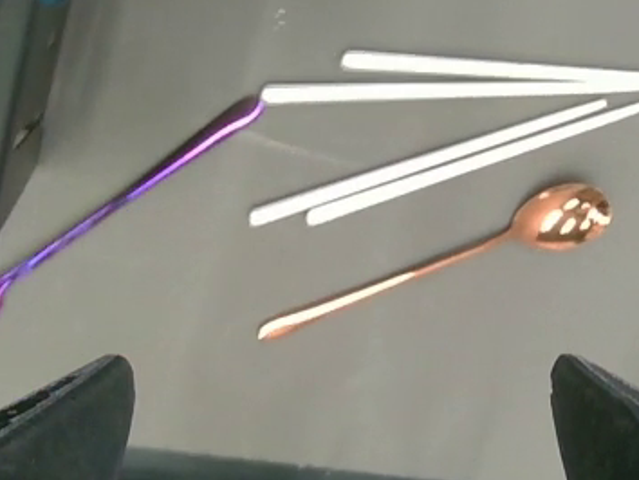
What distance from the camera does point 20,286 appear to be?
1.145ft

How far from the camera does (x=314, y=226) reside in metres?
0.38

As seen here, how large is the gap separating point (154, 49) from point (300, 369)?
18.6 centimetres

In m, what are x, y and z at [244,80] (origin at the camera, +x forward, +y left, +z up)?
(0.348, 0.036, 0.077)

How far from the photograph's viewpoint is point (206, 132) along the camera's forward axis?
0.35 m

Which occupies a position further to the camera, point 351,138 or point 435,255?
point 435,255

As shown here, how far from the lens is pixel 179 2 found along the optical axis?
1.086 ft

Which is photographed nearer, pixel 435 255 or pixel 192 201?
pixel 192 201

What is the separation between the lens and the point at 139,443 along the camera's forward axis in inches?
15.34

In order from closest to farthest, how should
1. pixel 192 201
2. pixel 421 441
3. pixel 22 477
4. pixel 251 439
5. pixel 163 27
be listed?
pixel 22 477, pixel 163 27, pixel 192 201, pixel 251 439, pixel 421 441

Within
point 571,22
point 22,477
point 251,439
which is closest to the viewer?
point 22,477

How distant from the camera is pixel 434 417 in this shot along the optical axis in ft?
1.43

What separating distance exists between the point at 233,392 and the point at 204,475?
2.19 inches

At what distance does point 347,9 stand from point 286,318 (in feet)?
0.54

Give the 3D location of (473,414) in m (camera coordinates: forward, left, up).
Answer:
(0.442, -0.099, -0.111)

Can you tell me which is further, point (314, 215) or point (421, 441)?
point (421, 441)

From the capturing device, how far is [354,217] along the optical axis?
382 millimetres

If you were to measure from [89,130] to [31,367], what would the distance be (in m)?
0.12

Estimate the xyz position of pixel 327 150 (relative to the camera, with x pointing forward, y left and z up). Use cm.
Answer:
(36.8, -0.5, 4.6)

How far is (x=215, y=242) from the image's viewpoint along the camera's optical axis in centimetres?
36.8

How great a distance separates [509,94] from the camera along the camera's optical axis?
1.262 feet

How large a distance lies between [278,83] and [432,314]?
6.29 inches

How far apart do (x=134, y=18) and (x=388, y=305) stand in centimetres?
20.0
